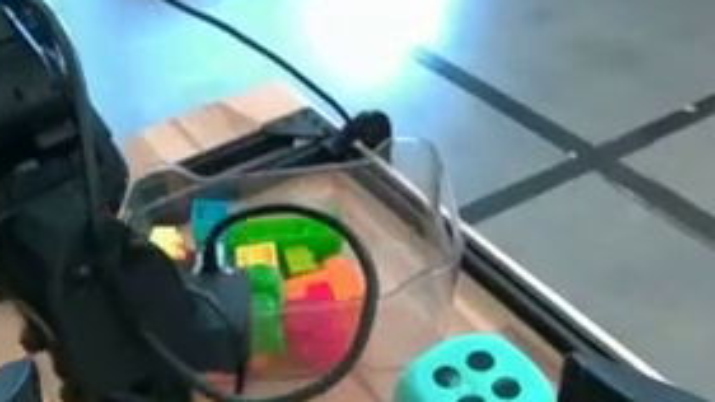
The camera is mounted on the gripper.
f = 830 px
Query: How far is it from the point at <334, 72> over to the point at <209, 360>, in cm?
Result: The point at <334, 72> and the point at <209, 360> sit about 252.9 cm from each other.
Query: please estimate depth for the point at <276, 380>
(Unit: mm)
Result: Seen from the camera, the point at <276, 380> lies at a depth of 633 mm.
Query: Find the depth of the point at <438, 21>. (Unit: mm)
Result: The estimated depth of the point at <438, 21> from the camera is 3068 mm.
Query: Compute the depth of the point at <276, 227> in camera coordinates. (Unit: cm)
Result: The point at <276, 227> sits 68.0 cm from the camera.
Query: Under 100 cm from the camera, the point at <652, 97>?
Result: nope
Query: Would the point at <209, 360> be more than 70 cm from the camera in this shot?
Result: nope
